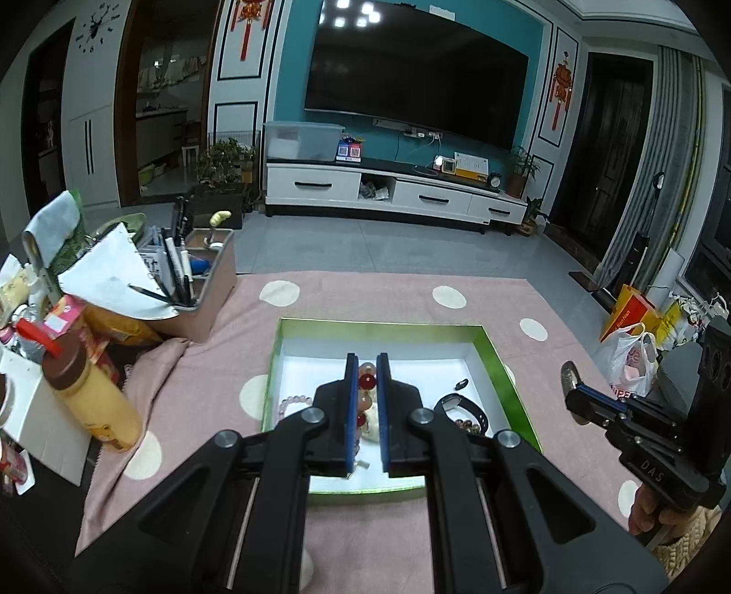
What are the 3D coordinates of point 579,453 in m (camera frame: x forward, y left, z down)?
(0.272, -0.320, 0.244)

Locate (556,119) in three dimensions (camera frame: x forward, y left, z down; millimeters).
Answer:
(1796, -1772, -1576)

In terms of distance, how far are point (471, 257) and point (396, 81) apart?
1.334m

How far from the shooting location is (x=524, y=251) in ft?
6.738

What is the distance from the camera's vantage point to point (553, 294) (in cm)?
155.7

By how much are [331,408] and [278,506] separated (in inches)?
1.65

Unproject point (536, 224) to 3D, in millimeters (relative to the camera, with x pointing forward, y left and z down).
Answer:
(2351, -1688, -641)

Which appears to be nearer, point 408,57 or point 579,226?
point 408,57

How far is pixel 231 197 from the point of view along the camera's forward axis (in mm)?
1452

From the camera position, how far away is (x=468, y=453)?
0.062 metres

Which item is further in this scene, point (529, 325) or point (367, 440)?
point (529, 325)

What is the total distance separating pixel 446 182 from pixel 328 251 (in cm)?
96.8

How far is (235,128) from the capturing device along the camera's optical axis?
157.9cm

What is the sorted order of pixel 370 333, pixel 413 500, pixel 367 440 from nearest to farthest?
pixel 413 500
pixel 367 440
pixel 370 333

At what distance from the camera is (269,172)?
155.8 centimetres

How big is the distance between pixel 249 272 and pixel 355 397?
4.283ft

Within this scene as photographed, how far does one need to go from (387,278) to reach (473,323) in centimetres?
19.0

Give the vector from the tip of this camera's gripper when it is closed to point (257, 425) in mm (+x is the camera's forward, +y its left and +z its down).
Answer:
(148, 124, 122)

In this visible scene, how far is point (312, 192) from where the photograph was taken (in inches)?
66.76

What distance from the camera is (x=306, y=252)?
4.874ft

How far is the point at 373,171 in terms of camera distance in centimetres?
168.2

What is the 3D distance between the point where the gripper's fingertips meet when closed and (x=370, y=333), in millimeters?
225

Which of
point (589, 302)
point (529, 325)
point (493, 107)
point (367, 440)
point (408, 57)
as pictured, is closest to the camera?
point (367, 440)

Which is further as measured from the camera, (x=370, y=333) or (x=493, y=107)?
(x=493, y=107)

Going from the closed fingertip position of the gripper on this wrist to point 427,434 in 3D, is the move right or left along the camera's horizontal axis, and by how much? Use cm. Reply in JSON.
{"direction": "right", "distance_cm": 1.8}

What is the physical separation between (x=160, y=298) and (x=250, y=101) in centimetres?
184.8

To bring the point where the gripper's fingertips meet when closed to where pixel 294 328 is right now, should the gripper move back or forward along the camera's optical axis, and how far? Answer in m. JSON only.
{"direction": "forward", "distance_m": 0.206}
